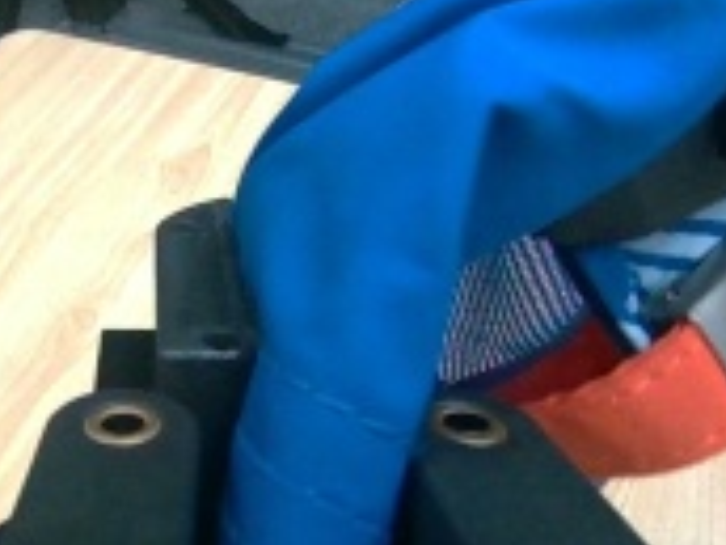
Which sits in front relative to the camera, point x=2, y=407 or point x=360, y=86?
It's point x=360, y=86.
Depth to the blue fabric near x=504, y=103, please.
I'd say 6.8 cm.
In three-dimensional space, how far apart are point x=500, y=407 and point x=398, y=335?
My estimate is 3.1 cm.
